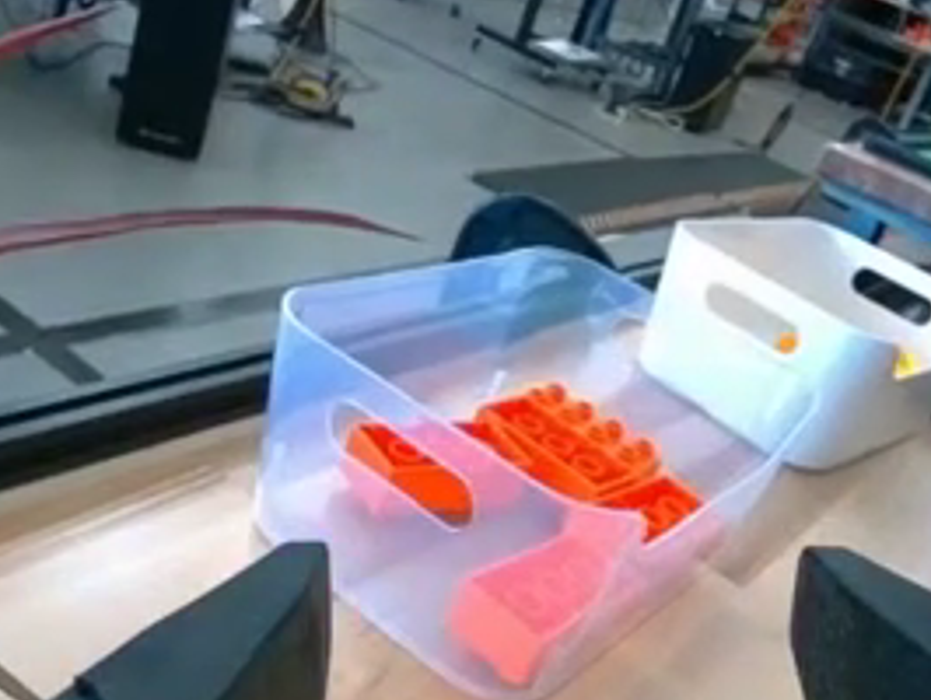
[request] Is the orange block at [523, 603]'s width under 70 mm?
[reply] Yep
[request] What's the camera's distance to the orange block at [523, 603]? Answer in a sentence.
[reply] I'd estimate 330 mm.
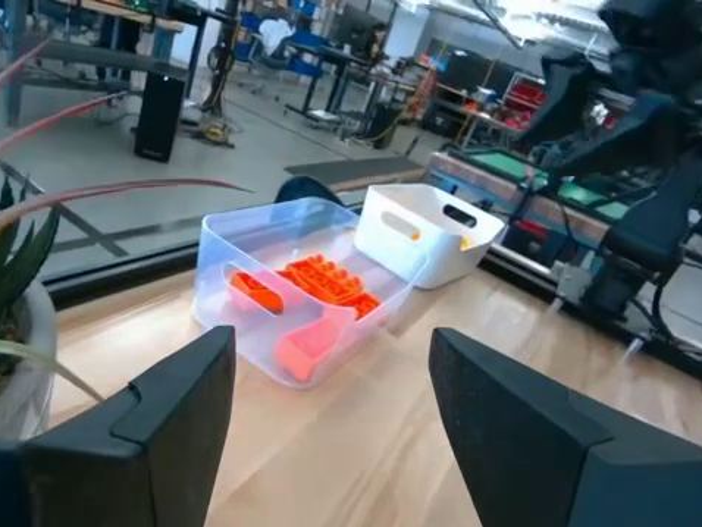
[request] What's the camera's distance to the orange block at [303, 347]? Answer in a sentence.
[reply] I'd estimate 331 mm.
